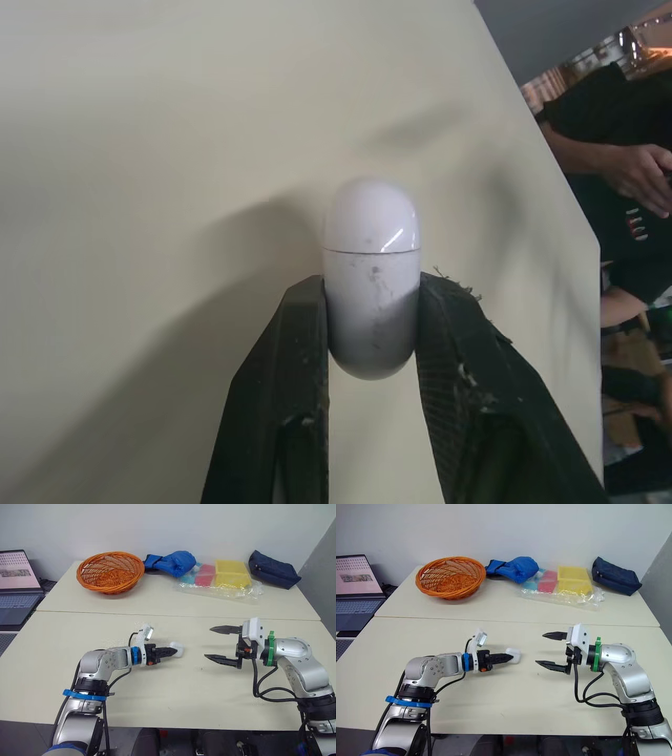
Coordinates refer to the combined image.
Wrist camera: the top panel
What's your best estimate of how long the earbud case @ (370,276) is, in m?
0.041 m.
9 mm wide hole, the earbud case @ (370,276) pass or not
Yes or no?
no
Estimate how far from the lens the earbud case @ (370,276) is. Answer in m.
Roughly 0.079 m.
